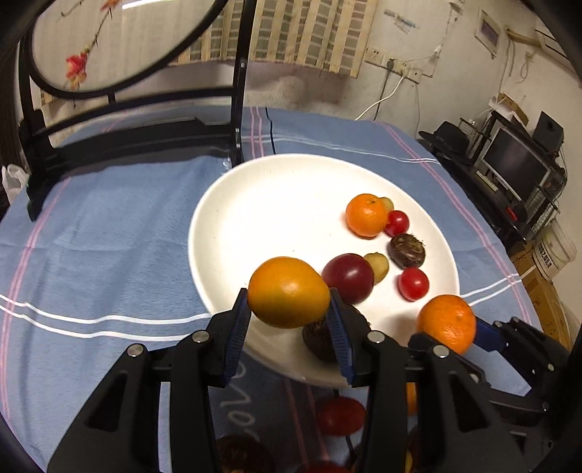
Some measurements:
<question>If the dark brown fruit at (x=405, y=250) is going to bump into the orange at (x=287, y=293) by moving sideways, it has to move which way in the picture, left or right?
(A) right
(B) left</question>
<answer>(B) left</answer>
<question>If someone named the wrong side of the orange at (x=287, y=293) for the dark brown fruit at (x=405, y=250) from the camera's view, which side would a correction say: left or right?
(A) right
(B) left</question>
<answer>(A) right</answer>
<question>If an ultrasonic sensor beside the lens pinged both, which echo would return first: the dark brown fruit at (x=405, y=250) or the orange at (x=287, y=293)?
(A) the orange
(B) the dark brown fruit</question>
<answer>(A) the orange</answer>
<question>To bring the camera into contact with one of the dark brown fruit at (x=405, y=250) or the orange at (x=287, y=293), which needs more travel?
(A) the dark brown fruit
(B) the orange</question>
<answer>(A) the dark brown fruit</answer>
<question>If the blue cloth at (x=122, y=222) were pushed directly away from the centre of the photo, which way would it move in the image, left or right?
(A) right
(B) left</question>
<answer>(B) left</answer>
